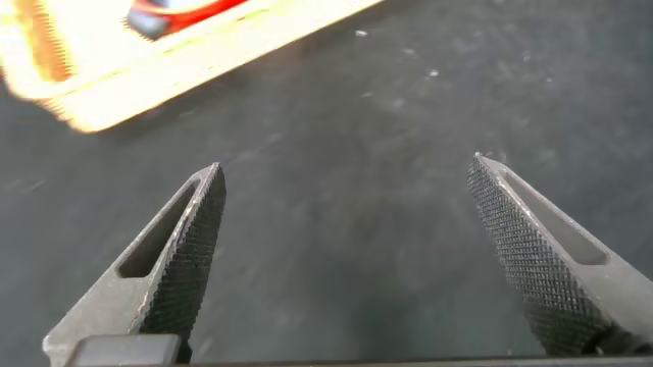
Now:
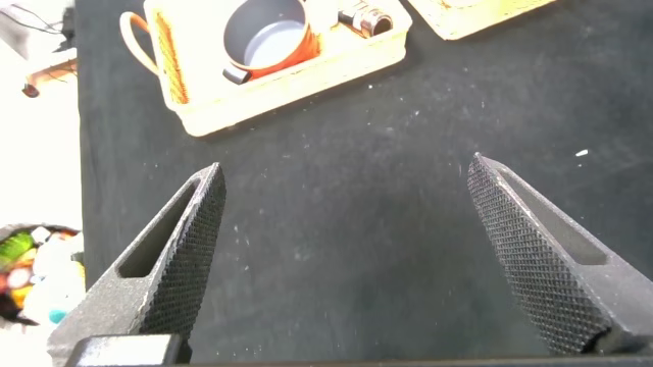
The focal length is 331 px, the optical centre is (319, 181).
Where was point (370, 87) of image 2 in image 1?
[361, 34]
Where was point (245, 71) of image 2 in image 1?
[162, 18]
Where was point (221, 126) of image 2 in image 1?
[138, 110]
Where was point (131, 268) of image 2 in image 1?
on the gripper
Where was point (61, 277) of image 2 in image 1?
out of view
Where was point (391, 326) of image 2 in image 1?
out of view
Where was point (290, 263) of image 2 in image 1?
[270, 332]
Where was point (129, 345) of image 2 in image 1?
on the gripper
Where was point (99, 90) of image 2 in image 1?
out of view
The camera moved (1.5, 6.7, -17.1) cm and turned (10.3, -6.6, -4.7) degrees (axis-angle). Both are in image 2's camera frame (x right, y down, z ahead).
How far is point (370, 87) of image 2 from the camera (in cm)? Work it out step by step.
Same point in image 1: (361, 34)
Lens distortion: small
Without the rotation = (361, 34) rotated by (-10.3, 6.6, 4.7) degrees = (406, 103)
Shift in x = 406 - 370 = 36 px
Pixels from centre = 406 - 319 = 87 px
Depth = (focal length × move right - pixels from centre × move ahead) / shift = (331 × 1.5 - 87 × (-17.1)) / 36 = (496.5 - (-1487.7)) / 36 = 1984.2 / 36 = 55.1 cm
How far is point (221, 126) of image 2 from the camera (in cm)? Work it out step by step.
Same point in image 1: (138, 110)
Lens distortion: small
Without the rotation = (138, 110) rotated by (-10.3, 6.6, 4.7) degrees = (192, 161)
Shift in y = 161 - 126 = 35 px
Pixels from centre = 161 - 181 = -20 px
Depth = (focal length × move down - pixels from centre × move ahead) / shift = (331 × 6.7 - (-20) × (-17.1)) / 35 = (2217.7 - 342) / 35 = 1875.7 / 35 = 53.6 cm
